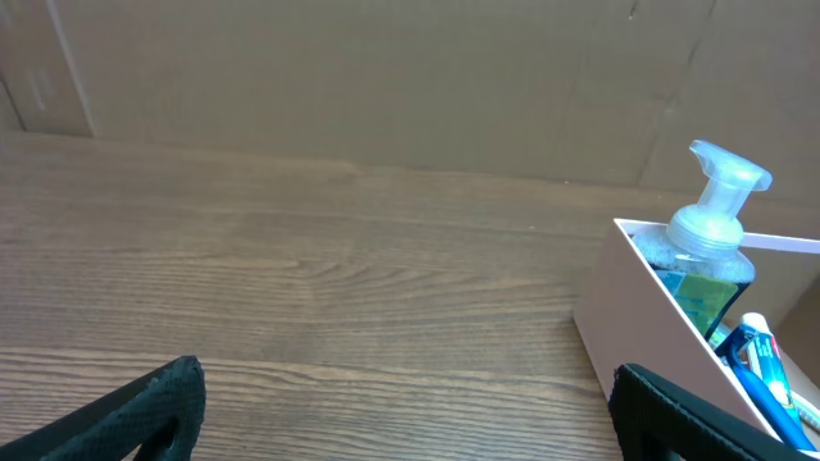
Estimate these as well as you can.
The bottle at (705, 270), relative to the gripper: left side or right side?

right

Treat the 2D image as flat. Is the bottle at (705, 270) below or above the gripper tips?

above

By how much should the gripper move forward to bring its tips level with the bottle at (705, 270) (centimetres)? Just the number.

16.8

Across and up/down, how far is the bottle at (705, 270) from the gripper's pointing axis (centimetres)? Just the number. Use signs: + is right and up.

19.8, -7.4

